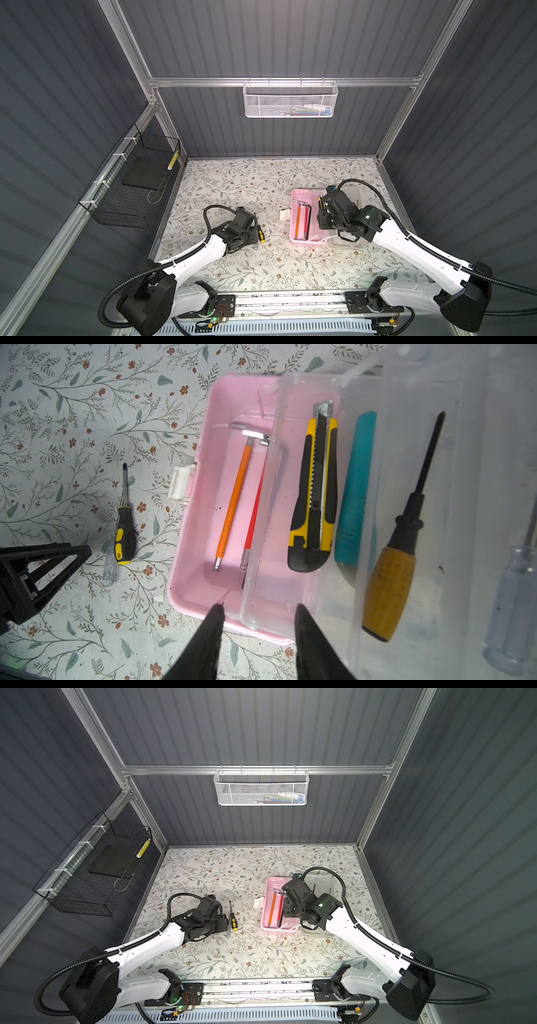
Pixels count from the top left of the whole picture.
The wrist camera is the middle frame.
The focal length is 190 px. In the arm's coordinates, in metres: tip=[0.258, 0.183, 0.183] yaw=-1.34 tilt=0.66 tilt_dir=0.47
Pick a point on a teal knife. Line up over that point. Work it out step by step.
Teal knife: pixel (354, 495)
Going straight down, the gripper lands at: (279, 569)
Offset right in the image: about 0.076 m
Offset up in the image: about 0.073 m
Image right, in the arm's axes = (cos(yaw), sin(yaw)) = (cos(-1.34), sin(-1.34)) = (0.229, -0.973)
Image up, in the arm's axes = (-sin(yaw), cos(yaw)) = (0.973, 0.229)
Move = offset right * image right + offset up * image up = 0.076 * (0.229, -0.973) + 0.073 * (0.973, 0.229) = (0.088, -0.057) m
Goal = tip + move = (0.258, 0.183) + (0.088, -0.057) = (0.346, 0.126) m
Length of the move = sqrt(0.088^2 + (-0.057)^2) = 0.105 m
Lined up to begin with (within 0.02 m)? 0.105 >= 0.02, so no
